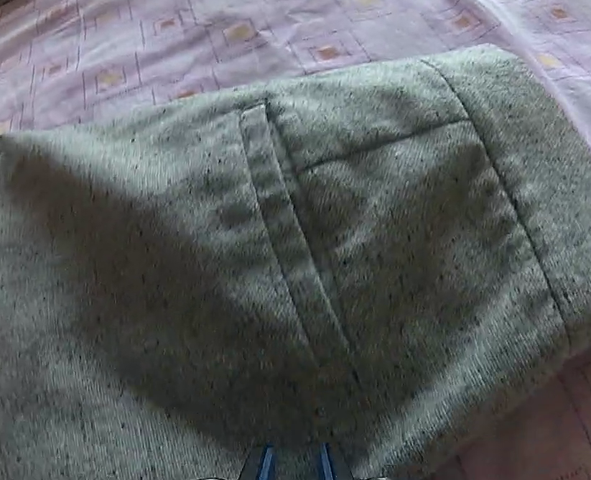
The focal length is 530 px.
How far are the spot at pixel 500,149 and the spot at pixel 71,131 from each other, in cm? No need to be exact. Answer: 19 cm
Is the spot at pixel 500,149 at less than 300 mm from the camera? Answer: yep
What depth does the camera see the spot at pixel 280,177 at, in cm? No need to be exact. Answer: 18 cm
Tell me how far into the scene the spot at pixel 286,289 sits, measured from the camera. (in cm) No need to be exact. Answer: 17 cm
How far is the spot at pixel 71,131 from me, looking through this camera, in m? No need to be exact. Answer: 0.24 m
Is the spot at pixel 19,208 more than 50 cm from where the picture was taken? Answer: nope
